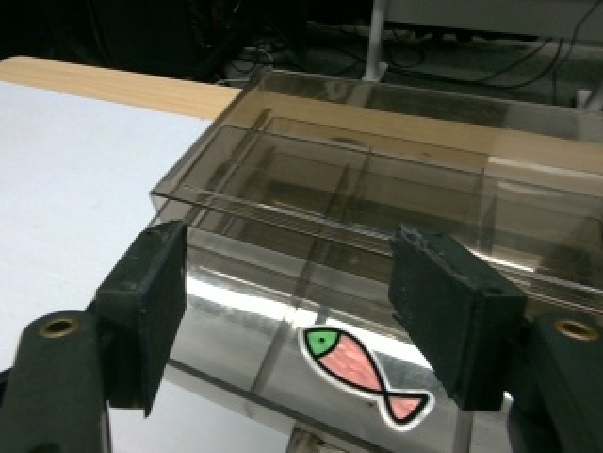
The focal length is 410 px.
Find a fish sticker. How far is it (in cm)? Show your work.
Pixel: (336, 353)
Edges: (301, 328), (421, 419)
Size in the image = √((421 − 301)² + (419 − 328)²) = 151 px
Real size ≈ 5.4 cm
Depth = focal length × real size / size in the image = 410 × 5.4 / 151 = 14.7 cm
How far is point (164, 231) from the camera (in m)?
0.091
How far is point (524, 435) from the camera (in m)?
0.064
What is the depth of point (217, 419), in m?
0.222
